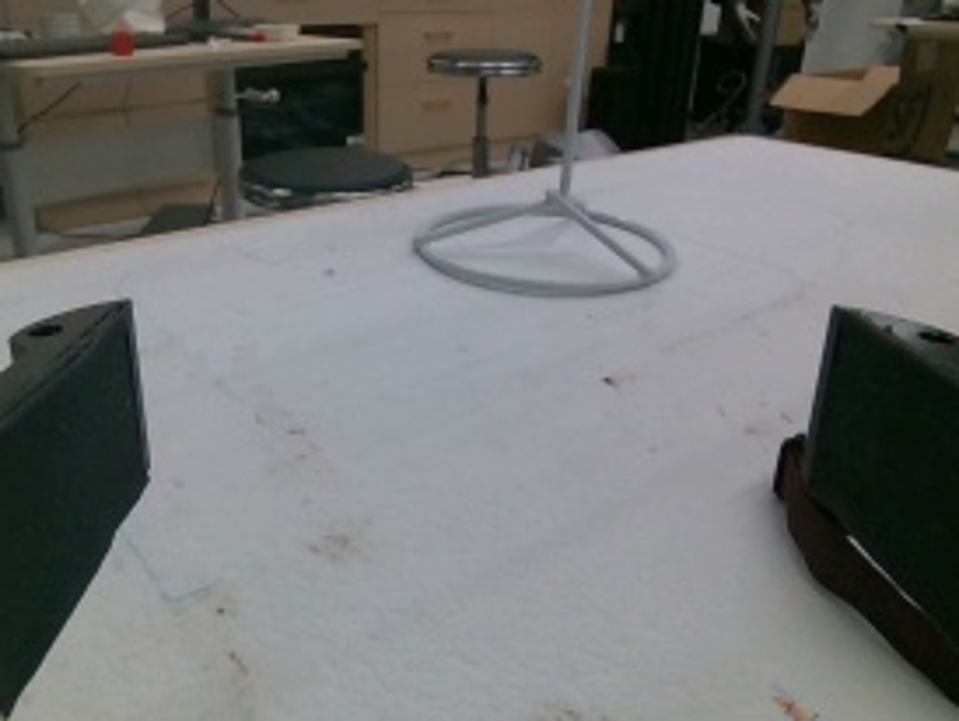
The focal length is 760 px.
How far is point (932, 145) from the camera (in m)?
2.264
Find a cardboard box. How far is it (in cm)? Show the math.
Position in the image: (876, 110)
Endpoints: (784, 80), (958, 103)
Apparent span = sqrt((958 - 784)^2 + (103 - 80)^2) = 176 px
True span: about 52.7 cm
Distance = focal length * true span / apparent span = 760 * 52.7 / 176 = 227.6 cm
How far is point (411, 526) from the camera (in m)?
0.203
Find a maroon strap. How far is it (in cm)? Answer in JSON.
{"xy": [838, 565], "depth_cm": 18.0}
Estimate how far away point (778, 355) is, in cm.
29.8
